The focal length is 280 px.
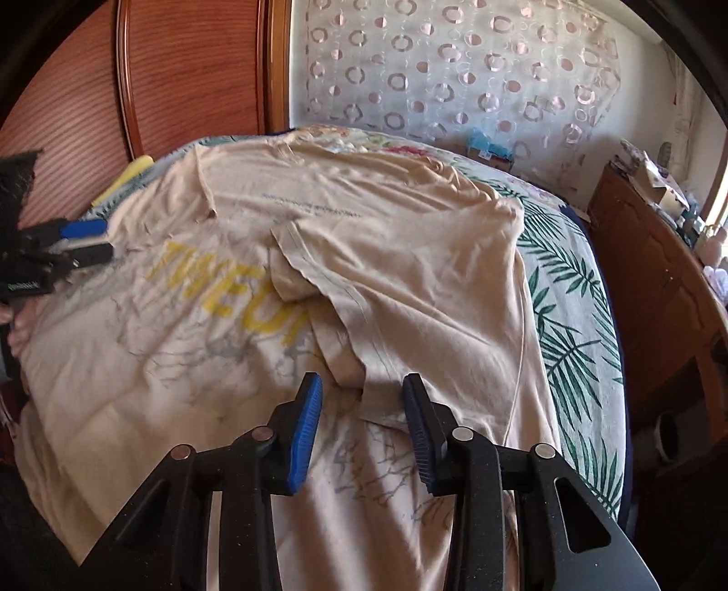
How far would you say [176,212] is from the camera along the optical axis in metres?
0.245

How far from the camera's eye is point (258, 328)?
0.537ft

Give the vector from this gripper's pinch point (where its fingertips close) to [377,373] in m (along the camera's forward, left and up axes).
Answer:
(0.012, -0.007, 0.005)

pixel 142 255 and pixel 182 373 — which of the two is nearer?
pixel 182 373

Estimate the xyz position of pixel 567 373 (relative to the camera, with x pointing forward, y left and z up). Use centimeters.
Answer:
(15.7, -14.5, -4.4)

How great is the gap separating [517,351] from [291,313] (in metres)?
0.141

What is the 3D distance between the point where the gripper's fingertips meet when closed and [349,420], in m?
0.020

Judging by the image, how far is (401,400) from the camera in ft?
0.444

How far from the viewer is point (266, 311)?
0.567ft

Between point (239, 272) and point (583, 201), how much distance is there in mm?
2247

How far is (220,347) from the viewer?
0.504 feet

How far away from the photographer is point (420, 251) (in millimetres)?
214

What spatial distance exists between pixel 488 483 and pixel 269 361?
0.418 ft

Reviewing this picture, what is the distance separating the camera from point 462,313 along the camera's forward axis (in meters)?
0.169

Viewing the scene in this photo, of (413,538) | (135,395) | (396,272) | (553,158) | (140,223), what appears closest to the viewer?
(413,538)

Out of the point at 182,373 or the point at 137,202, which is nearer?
the point at 182,373

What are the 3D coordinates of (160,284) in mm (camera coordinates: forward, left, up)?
(182, 160, 21)

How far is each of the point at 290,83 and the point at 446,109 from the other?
4.102 ft

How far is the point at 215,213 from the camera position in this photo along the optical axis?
0.239m

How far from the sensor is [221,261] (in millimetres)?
200

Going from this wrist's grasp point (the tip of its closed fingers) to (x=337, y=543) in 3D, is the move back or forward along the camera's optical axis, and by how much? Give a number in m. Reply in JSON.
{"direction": "back", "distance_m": 0.038}

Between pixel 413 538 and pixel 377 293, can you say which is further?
pixel 377 293

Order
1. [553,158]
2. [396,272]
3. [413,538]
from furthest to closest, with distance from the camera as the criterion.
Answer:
[553,158]
[396,272]
[413,538]

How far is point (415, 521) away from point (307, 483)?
0.173 ft

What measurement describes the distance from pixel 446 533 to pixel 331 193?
0.959 ft

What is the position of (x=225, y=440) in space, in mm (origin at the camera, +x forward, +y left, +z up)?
(120, 69, -65)

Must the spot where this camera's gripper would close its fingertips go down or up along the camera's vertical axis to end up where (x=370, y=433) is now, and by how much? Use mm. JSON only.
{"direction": "down", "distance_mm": 24}
